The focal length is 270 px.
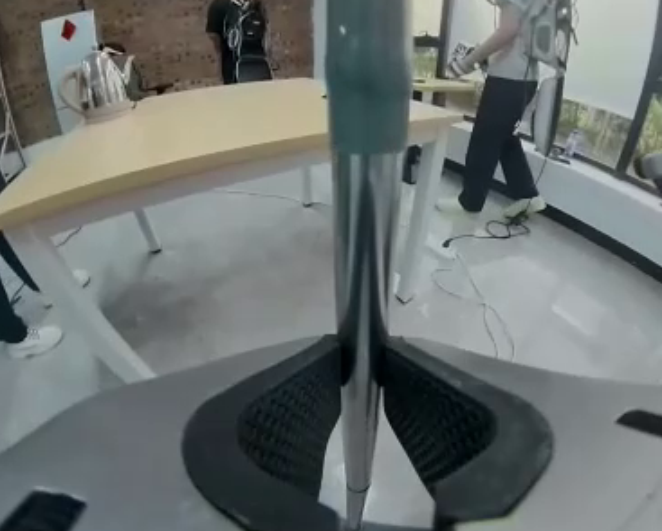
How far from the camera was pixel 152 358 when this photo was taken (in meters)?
0.886

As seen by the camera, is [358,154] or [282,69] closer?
[358,154]

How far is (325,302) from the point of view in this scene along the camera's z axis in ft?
3.563

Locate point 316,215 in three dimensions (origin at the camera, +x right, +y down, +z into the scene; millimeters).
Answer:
(-85, -281, 1540)

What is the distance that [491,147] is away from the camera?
1.161 metres

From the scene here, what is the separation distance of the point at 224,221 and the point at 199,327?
71.2 cm

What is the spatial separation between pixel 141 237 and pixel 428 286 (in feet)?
4.964

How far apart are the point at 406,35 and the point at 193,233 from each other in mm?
1566

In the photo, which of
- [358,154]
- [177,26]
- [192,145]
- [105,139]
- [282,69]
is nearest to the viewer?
[358,154]

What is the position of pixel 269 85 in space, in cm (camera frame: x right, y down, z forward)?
(-25.8, -70.0, 92.4)

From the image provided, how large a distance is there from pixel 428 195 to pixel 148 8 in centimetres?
338.9

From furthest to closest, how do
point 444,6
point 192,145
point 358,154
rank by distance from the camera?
1. point 444,6
2. point 192,145
3. point 358,154

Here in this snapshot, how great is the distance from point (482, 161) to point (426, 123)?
951 mm

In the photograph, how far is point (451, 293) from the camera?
1.086 metres

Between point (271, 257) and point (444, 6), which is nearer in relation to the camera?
point (271, 257)

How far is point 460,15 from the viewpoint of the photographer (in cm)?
156.1

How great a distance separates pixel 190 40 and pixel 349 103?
11.649 feet

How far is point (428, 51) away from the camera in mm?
2035

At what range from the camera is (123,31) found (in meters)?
1.794

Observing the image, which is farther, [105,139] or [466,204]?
[466,204]

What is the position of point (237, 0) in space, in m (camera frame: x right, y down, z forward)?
(-0.756, -1.904, 1.397)

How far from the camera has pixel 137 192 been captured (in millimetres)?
330

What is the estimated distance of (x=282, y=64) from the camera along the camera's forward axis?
9.406ft
